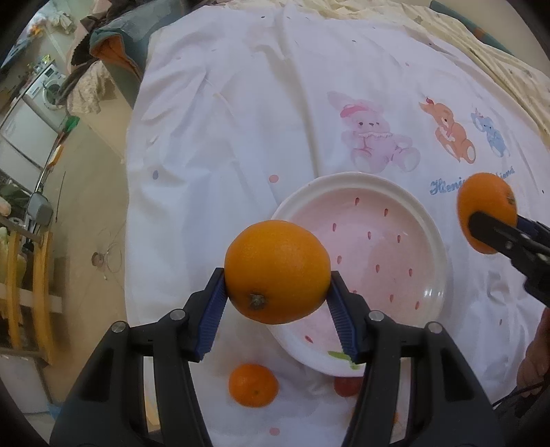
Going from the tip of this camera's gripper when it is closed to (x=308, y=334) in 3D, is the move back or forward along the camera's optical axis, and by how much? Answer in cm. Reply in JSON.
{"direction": "forward", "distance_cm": 4.1}

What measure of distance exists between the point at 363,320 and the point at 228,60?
0.453 meters

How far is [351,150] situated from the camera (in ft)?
0.795

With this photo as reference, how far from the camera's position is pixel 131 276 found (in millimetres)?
190

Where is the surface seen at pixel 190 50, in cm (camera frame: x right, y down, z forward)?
(-16.9, -33.7, 29.1)

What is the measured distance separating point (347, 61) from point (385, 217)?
321 millimetres

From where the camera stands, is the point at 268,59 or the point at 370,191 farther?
the point at 268,59

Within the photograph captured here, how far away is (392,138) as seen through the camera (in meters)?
0.246

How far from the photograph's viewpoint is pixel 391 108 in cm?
26.6

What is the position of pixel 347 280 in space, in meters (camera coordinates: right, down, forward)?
(0.071, 0.060, 0.198)

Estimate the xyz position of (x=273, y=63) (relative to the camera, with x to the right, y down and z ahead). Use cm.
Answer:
(-0.4, -27.2, 29.4)

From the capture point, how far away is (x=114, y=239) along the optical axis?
0.756m

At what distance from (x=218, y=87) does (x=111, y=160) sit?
1065 millimetres

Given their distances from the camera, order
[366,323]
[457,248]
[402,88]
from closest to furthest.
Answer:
1. [366,323]
2. [457,248]
3. [402,88]

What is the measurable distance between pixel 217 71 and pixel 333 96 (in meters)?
0.217

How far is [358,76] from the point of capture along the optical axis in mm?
294

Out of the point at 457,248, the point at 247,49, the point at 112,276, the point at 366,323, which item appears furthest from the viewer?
the point at 112,276

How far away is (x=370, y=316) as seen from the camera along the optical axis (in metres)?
0.074

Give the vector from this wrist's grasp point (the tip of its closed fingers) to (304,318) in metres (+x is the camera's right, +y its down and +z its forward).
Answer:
(0.027, 0.057, 0.051)

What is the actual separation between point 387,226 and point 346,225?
0.048m

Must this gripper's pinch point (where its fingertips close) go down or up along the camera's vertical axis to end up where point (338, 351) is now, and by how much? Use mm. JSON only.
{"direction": "down", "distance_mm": 85}

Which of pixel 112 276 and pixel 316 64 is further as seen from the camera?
pixel 112 276

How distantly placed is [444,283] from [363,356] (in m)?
0.180

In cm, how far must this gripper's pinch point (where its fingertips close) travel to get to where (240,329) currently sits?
8.2

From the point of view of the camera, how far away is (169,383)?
4.2 centimetres

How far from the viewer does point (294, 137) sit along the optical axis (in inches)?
9.71
